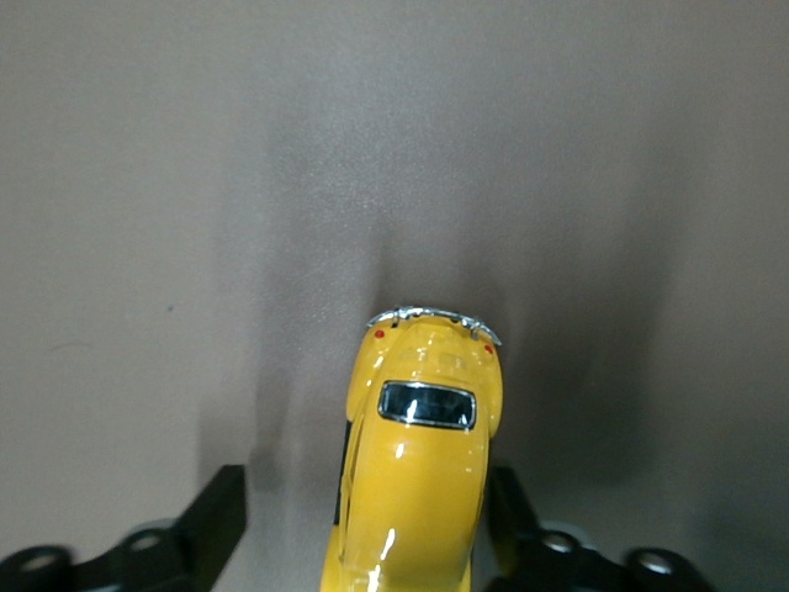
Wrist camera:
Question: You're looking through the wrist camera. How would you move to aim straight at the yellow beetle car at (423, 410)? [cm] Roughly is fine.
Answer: Approximately 2 cm to the right and 4 cm up.

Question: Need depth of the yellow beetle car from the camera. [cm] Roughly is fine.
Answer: Somewhere near 12 cm.

